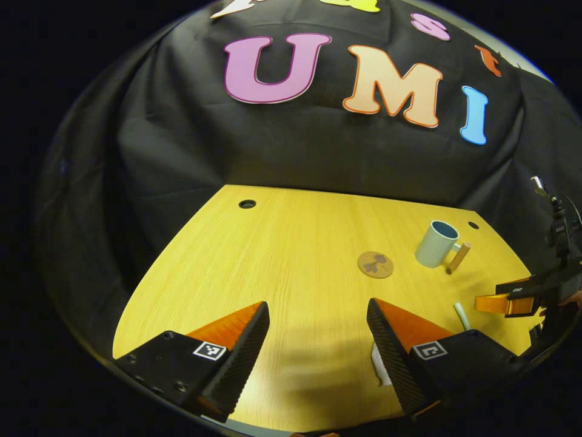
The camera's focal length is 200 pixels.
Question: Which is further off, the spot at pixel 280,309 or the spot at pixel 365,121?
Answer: the spot at pixel 365,121

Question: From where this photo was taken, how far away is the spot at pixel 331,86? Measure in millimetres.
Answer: approx. 424 mm

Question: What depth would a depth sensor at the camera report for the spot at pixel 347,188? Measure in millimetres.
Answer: approx. 640 mm

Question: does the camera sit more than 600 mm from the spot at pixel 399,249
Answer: nope

